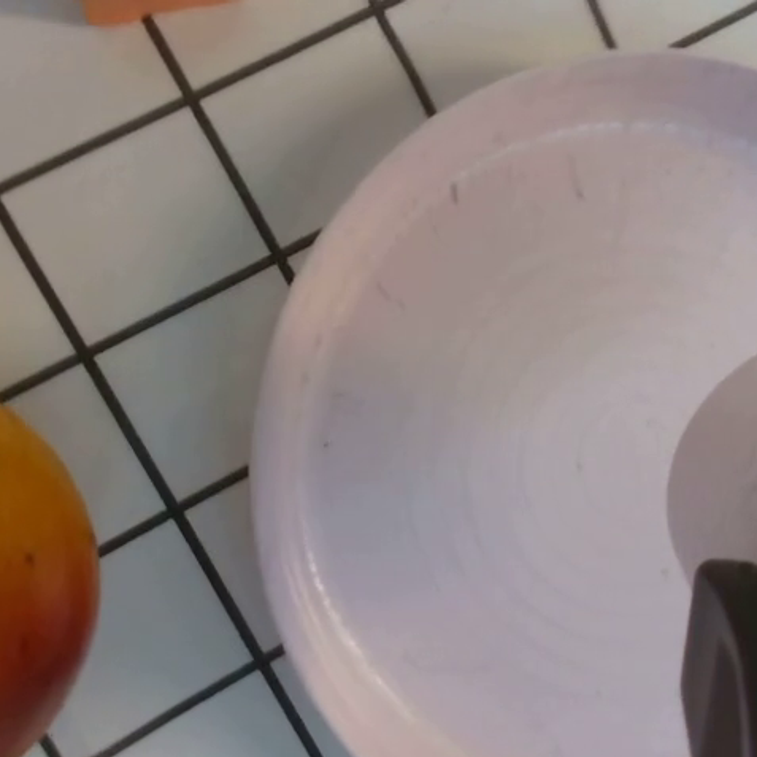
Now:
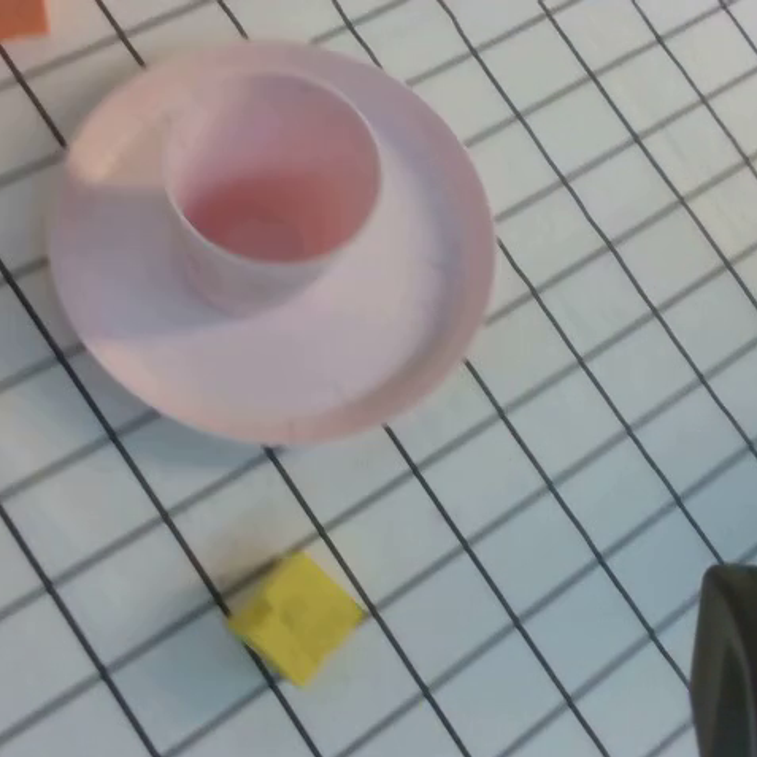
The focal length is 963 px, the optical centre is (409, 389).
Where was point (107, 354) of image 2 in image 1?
[344, 673]
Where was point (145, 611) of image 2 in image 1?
out of view
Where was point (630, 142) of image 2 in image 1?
out of view
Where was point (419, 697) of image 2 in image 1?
out of view
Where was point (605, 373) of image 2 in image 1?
out of view
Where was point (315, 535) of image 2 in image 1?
out of view
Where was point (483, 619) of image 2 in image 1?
out of view
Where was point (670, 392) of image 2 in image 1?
out of view
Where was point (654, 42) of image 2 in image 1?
out of view
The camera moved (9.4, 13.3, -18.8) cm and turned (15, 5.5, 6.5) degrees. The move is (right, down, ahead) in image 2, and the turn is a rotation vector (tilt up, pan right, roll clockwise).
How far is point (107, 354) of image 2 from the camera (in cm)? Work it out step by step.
Match in image 1: (344, 673)
Lens distortion: small
Without the rotation = (344, 673) rotated by (-15, -5.5, -6.5) degrees = (289, 994)
Disparity in y = 994 − 354 = 640 px
Pixels from centre = 994 − 389 = 605 px
Depth = (focal length × move down − pixels from centre × move ahead) / disparity = (963 × 13.3 − 605 × (-18.8)) / 640 = (12807.9 − (-11374)) / 640 = 24181.9 / 640 = 37.8 cm
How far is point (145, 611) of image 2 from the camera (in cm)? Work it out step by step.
Match in image 1: out of view, so can't triangulate
Depth by eye ≈ 36.3 cm
